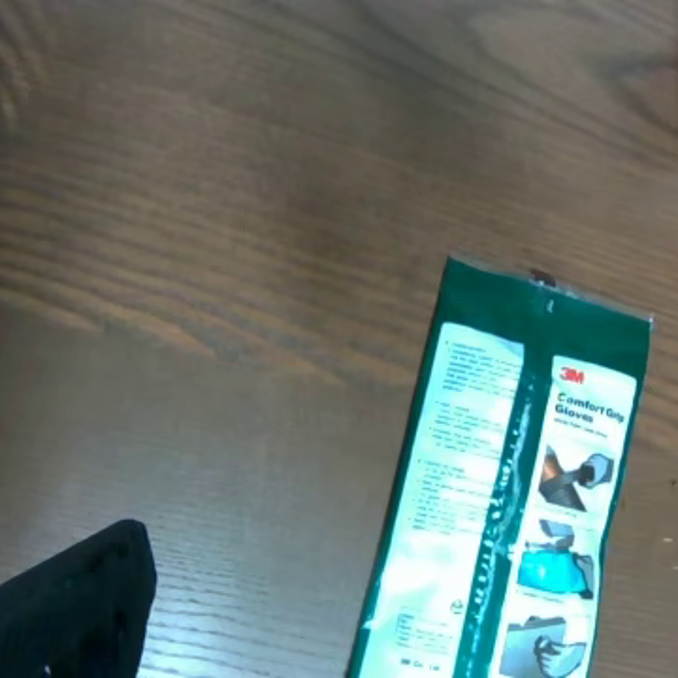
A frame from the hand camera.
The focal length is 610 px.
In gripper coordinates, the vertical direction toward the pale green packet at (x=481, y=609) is down.
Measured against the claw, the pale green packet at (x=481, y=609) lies right.
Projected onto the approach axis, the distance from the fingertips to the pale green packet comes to 167 mm.
